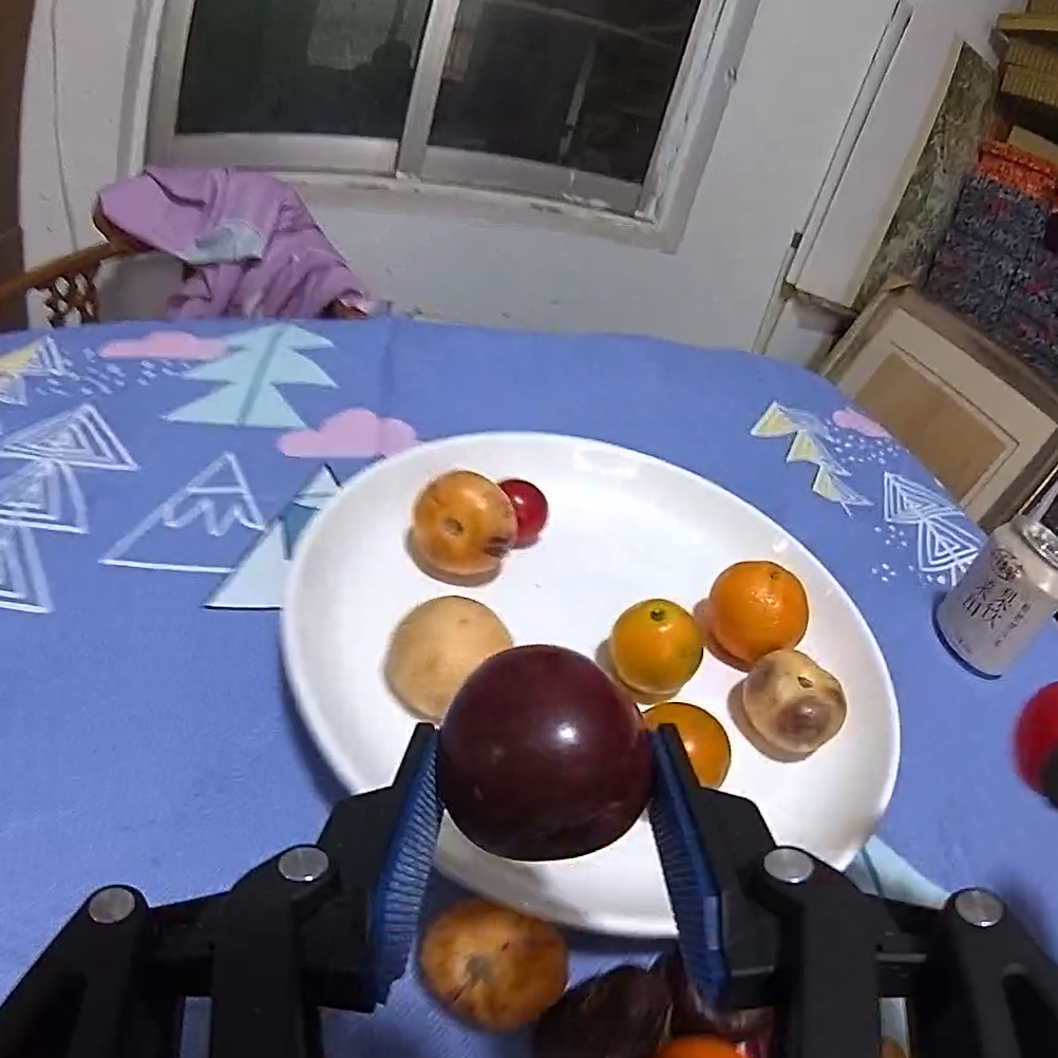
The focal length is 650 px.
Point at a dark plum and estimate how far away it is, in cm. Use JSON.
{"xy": [544, 754], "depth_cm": 10.1}
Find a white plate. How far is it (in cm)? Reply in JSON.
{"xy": [861, 648], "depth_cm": 28.0}
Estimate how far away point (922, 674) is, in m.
0.331
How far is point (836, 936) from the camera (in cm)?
6.0
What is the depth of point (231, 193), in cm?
76.1
